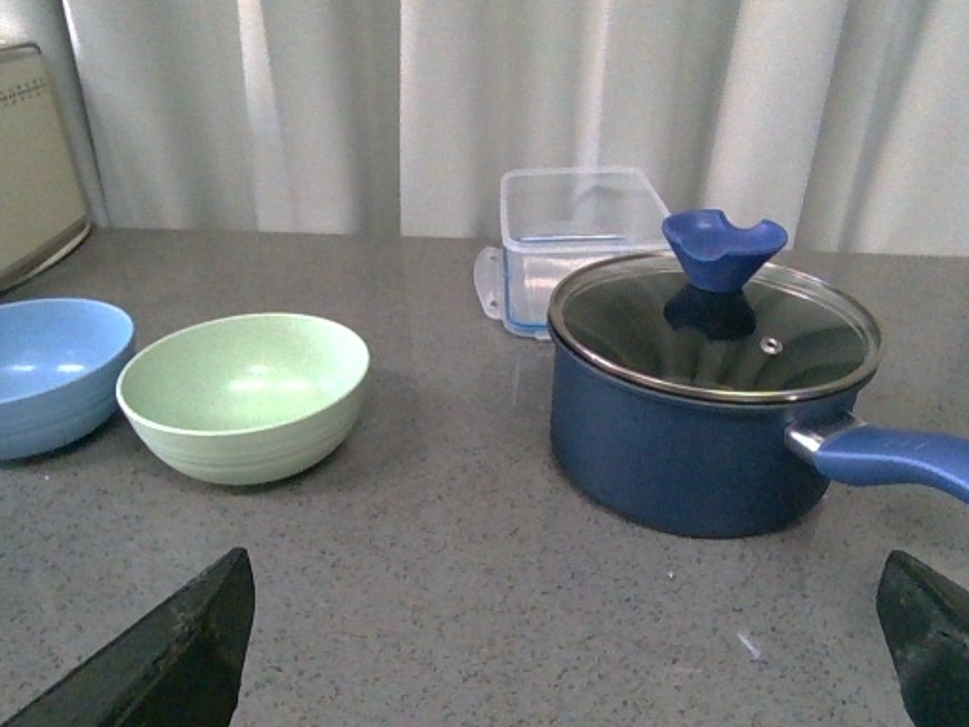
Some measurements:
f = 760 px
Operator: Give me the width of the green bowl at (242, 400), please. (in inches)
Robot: 5.0
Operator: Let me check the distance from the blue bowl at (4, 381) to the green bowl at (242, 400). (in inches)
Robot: 6.2
